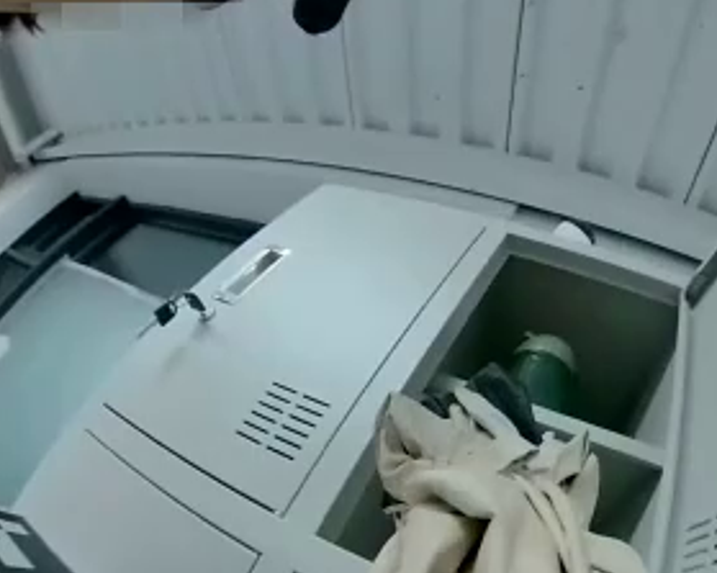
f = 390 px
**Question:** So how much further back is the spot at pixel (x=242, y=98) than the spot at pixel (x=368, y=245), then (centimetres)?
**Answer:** approximately 172.4cm

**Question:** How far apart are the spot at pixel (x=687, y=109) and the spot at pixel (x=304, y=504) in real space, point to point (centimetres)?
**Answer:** approximately 152.7cm

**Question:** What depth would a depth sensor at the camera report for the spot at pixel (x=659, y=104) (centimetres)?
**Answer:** approximately 104.7cm

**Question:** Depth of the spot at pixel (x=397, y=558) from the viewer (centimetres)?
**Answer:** approximately 7.5cm

